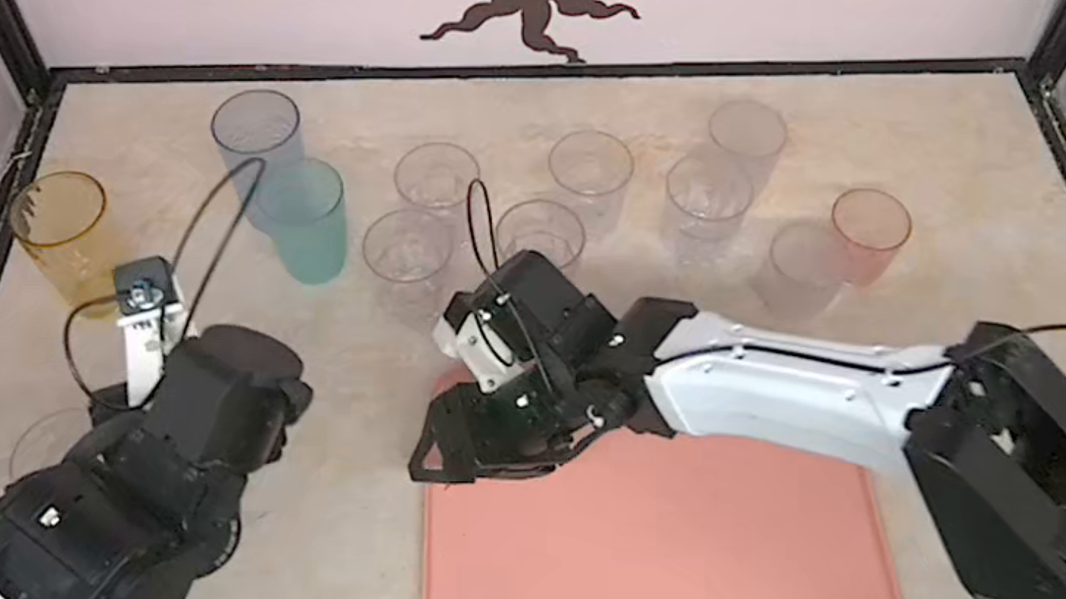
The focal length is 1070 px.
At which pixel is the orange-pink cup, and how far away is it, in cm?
(872, 225), 100.6 cm
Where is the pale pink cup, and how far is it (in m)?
(807, 256), 0.988 m
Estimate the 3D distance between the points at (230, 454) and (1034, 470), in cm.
40.3
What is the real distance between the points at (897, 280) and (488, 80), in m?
0.489
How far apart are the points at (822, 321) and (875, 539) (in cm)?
21.0
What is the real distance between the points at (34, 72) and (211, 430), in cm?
83.9
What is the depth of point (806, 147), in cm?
116.5
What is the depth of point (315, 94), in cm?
120.9
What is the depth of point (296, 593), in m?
0.867
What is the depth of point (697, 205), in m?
1.091
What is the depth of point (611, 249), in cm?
109.0
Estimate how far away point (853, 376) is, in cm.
55.8
